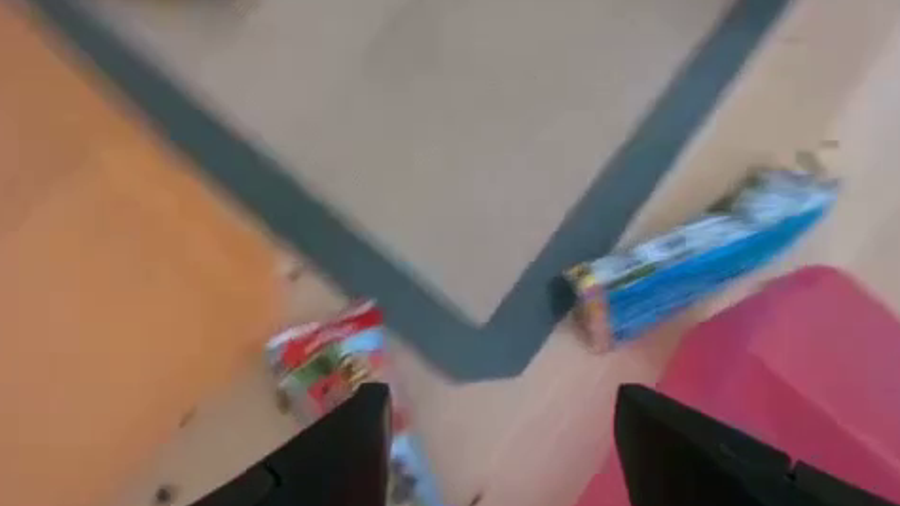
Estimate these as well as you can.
Please say whether the blue bar near <700, 253> lies to the right of the robot's hand. Reply YES or NO.
YES.
After a 0.3 m push forward along its pointing axis, is the end effector still shy of the blue bar near <700, 253>? Reply YES or NO.
NO.
